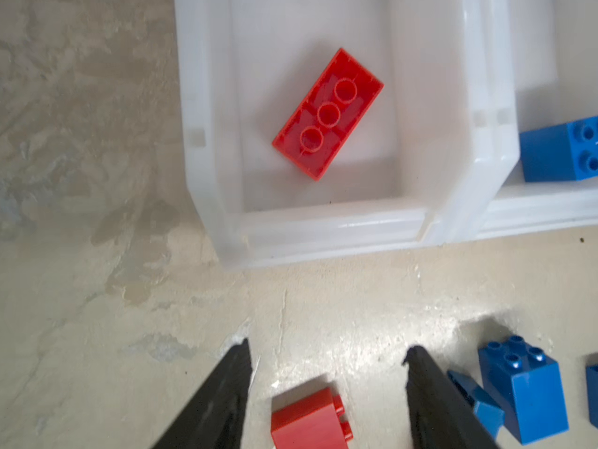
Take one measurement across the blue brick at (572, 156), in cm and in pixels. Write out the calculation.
Real span ≈ 3.1 cm
Edges: (565, 123), (578, 180)
Span in pixels = √((578 - 565)² + (180 - 123)²) = 58 px
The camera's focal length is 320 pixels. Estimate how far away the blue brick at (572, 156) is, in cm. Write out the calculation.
Depth = focal length × real span / span in pixels = 320 × 3.1 / 58 = 17.1 cm
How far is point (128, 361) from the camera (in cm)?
17.9
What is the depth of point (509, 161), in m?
0.131
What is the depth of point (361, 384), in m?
0.198
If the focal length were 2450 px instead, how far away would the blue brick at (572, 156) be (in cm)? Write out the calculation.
Depth = focal length × real span / span in pixels = 2450 × 3.1 / 58 = 130.9 cm
